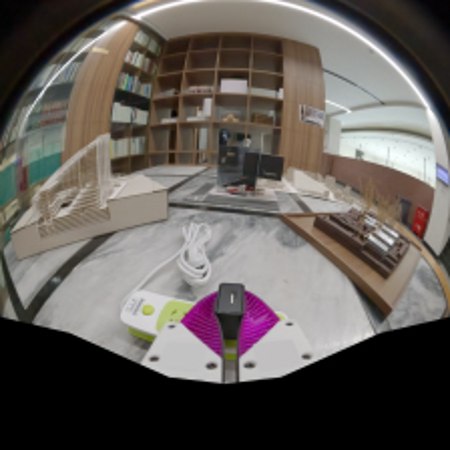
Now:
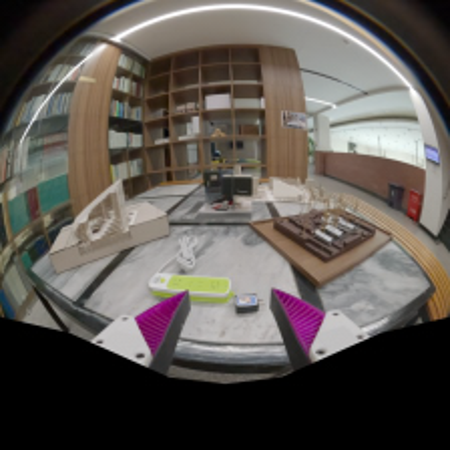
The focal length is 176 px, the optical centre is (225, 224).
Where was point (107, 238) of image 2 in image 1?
[76, 215]
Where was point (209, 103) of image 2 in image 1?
[225, 87]
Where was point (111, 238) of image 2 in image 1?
[82, 215]
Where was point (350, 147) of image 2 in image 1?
[357, 155]
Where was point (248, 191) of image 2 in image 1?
[276, 175]
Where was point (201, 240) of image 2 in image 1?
[216, 231]
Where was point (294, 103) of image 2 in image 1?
[313, 99]
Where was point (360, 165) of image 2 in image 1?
[369, 173]
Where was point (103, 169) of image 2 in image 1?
hidden
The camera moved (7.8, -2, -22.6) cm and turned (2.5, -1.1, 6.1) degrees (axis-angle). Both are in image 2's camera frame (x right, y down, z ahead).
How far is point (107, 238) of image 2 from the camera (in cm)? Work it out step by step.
Match in image 1: (76, 215)
Lens distortion: too large to triangulate
Estimated depth ≈ 54.3 cm
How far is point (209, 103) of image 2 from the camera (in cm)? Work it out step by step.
Match in image 1: (225, 87)
Lens distortion: too large to triangulate
Estimated depth ≈ 262.4 cm
